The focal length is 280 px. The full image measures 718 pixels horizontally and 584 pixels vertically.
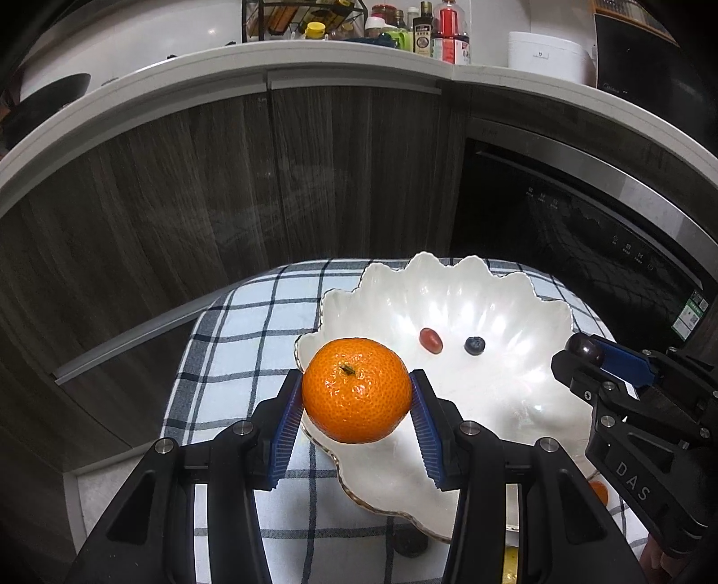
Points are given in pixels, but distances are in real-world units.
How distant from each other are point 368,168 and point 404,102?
0.153m

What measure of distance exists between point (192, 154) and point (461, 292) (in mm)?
397

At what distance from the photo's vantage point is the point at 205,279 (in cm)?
41.5

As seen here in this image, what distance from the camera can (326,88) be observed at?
0.326 meters

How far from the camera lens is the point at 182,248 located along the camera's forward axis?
0.361 m

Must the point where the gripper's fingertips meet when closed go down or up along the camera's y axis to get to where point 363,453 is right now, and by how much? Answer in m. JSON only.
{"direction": "down", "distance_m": 0.076}

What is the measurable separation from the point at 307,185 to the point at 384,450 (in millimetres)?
398

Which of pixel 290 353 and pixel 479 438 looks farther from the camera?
pixel 290 353

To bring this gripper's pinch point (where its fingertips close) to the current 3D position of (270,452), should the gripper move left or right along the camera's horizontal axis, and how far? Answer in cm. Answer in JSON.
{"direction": "left", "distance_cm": 2.3}

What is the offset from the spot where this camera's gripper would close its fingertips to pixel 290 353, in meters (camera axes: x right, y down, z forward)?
(-0.069, 0.015, 0.154)

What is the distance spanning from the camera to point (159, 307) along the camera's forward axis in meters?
0.388

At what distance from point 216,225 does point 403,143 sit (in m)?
0.373

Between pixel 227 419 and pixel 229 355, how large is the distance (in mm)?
79

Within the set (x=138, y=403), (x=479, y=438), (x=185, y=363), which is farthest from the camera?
(x=138, y=403)

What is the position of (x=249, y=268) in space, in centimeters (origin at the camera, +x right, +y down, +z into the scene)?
(-18.5, -6.6, 45.6)

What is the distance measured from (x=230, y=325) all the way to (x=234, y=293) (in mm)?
66

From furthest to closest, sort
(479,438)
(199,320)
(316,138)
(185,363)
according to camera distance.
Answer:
(316,138) → (199,320) → (185,363) → (479,438)

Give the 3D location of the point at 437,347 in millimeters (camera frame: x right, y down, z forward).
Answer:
(85, 42, 275)

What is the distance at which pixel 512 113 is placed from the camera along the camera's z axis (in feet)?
1.180

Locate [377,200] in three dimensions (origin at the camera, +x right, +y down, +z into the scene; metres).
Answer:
(0.043, -0.210, 0.516)

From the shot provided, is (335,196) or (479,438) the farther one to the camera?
(335,196)

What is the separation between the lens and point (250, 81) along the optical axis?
0.873ft

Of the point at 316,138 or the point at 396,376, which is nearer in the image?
the point at 396,376

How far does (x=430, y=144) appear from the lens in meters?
0.497

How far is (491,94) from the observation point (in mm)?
369

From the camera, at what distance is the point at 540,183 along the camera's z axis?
384 millimetres

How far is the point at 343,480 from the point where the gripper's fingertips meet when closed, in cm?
6.8
